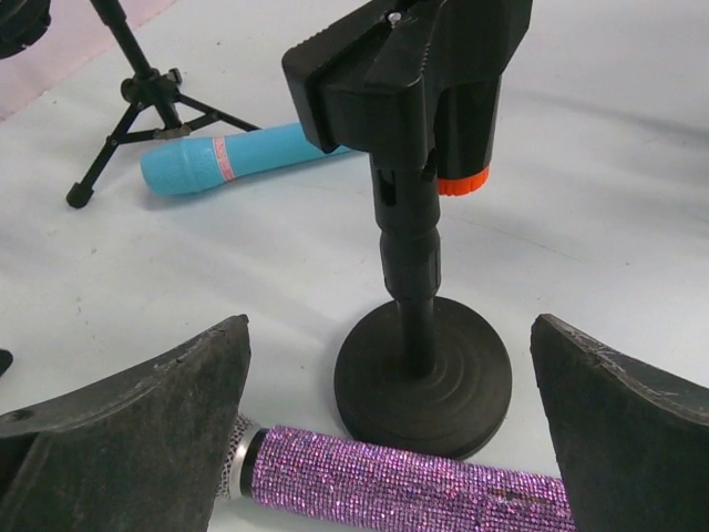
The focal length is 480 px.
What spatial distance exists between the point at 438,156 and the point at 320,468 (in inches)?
6.32

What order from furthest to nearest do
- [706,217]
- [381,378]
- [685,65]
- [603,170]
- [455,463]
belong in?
[685,65] > [603,170] > [706,217] > [381,378] > [455,463]

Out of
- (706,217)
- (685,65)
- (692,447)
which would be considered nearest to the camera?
(692,447)

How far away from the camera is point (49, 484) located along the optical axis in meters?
0.066

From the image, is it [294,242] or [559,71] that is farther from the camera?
[559,71]

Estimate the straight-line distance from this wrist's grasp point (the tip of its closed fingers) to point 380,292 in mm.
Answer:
193

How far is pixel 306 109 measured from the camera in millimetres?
122

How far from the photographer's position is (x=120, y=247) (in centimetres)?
40.9

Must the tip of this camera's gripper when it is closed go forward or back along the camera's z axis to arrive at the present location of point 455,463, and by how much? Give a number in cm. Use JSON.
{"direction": "forward", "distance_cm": 8.7}

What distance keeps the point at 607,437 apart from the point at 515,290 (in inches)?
9.46

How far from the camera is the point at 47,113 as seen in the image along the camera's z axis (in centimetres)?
54.7

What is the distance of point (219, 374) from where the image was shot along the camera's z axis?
0.414 feet

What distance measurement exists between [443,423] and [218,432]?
0.558ft

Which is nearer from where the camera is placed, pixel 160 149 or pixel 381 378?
pixel 381 378

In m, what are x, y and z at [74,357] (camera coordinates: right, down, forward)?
(-0.196, 0.064, 0.352)

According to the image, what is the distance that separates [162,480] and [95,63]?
25.20 inches

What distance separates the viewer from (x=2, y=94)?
1.861 ft

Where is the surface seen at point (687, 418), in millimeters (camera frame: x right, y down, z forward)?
(50, 23, 67)

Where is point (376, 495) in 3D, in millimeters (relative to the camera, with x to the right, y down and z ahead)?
(11, 111, 228)

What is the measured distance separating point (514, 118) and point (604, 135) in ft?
0.263

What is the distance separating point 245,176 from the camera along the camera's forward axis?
1.432ft

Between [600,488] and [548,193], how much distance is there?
1.021 feet

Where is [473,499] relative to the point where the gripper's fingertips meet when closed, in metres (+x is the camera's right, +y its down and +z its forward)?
(0.045, 0.091, 0.070)

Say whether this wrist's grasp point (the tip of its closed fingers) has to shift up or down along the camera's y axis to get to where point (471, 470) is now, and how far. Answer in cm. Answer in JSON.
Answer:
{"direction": "down", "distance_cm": 8.2}

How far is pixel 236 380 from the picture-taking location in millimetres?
140

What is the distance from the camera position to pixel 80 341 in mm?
359

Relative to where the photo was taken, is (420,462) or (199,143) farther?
(199,143)
